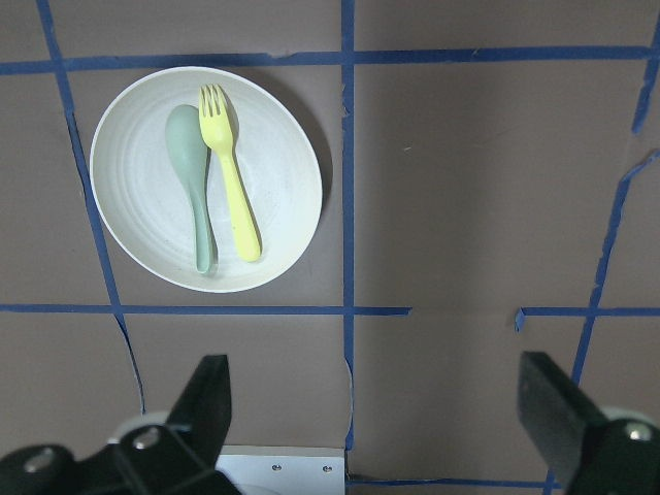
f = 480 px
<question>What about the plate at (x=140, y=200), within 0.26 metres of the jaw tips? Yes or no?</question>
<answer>No.</answer>
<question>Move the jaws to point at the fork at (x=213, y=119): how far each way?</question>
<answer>Left: 0.12 metres / up: 0.09 metres.</answer>
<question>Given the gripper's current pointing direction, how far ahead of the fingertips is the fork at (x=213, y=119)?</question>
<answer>Approx. 0.26 metres.</answer>
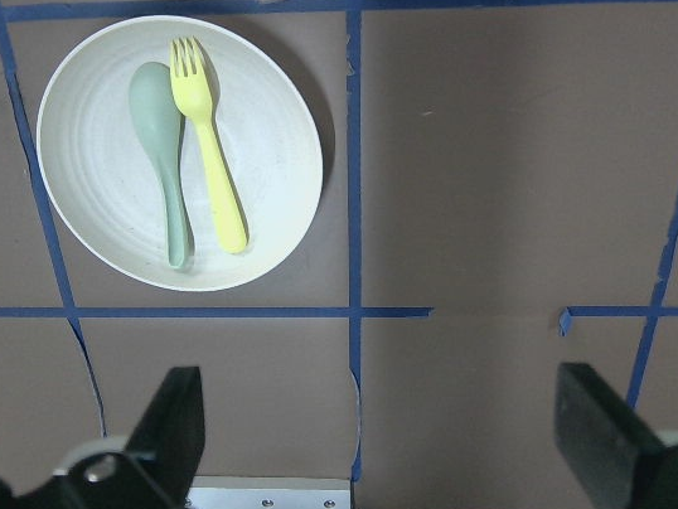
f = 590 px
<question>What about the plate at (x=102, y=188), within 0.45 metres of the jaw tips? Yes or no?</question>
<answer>Yes.</answer>
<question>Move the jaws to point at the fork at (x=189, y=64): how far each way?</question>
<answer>Left: 0.11 metres / up: 0.10 metres.</answer>
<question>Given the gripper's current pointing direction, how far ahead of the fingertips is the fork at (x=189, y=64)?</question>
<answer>Approx. 0.25 metres.</answer>
